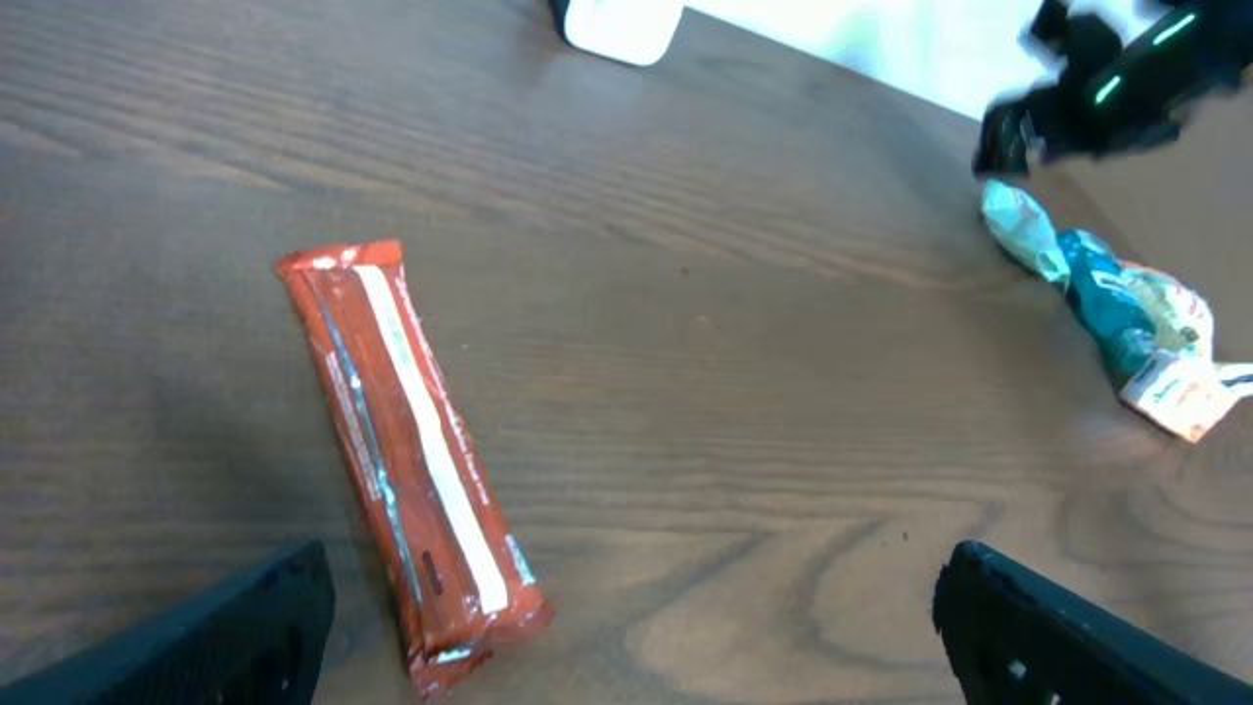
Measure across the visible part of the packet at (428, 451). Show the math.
Real size ≈ 4.3 cm
Edge pixels: (353, 477), (470, 438)
Size in pixels = √((470 - 353)² + (477 - 438)²) = 123 px
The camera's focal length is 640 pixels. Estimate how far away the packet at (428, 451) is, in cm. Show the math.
Depth = focal length × real size / size in pixels = 640 × 4.3 / 123 = 22.4 cm
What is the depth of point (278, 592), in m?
0.082
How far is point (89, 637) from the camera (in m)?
0.175
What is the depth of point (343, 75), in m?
0.344
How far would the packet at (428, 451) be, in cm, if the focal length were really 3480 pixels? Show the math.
Depth = focal length × real size / size in pixels = 3480 × 4.3 / 123 = 121.7 cm
